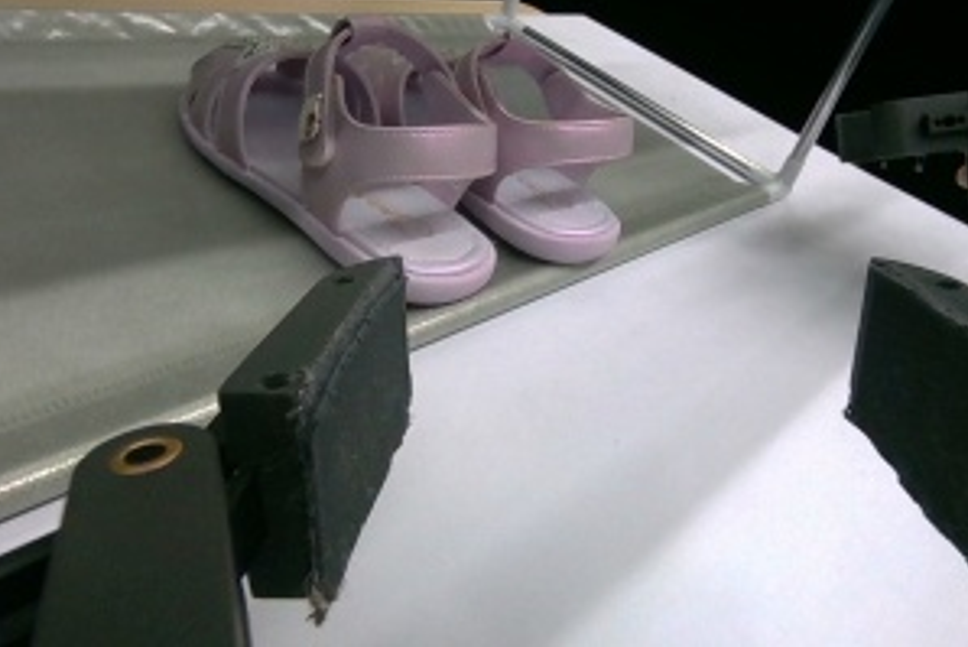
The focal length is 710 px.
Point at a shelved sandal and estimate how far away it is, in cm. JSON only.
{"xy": [362, 173], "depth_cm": 22.5}
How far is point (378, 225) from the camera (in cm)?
24.9
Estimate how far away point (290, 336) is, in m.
0.080
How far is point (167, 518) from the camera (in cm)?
5.8
